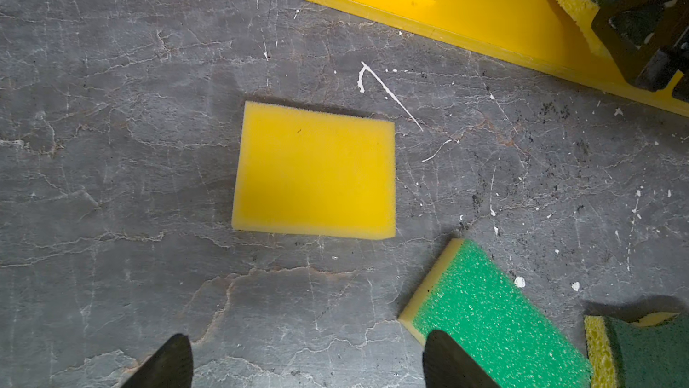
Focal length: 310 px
Query: Suppose the picture is spun 180°: on which side of the bright green rectangular sponge at pixel (467, 300) does the yellow foam sponge at pixel (317, 162) land, left or right?
Result: right
Query: If x-coordinates increased from the right edge toward the left edge, would the bright green rectangular sponge at pixel (467, 300) have a higher x-coordinate than the yellow foam sponge at pixel (317, 162)?
Result: no
